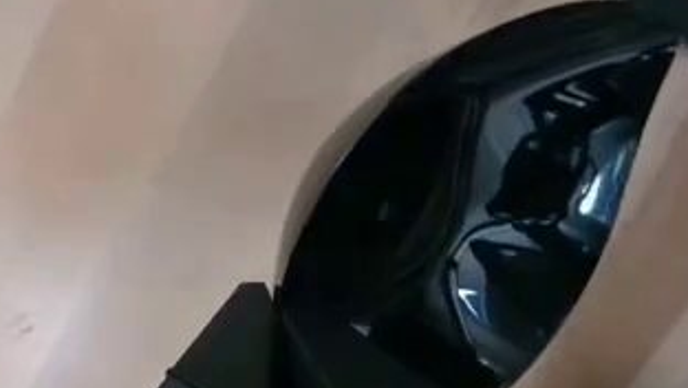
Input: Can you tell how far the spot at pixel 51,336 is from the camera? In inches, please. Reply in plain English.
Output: The range from the camera to the spot at pixel 51,336 is 7.9 inches.
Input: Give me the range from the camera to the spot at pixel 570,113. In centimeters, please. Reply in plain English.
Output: In this image, the depth of the spot at pixel 570,113 is roughly 12.3 centimeters.
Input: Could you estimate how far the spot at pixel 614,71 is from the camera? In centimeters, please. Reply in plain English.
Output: Along the camera's viewing axis, the spot at pixel 614,71 is 12.4 centimeters out.
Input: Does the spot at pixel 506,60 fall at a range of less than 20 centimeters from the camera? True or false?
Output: true
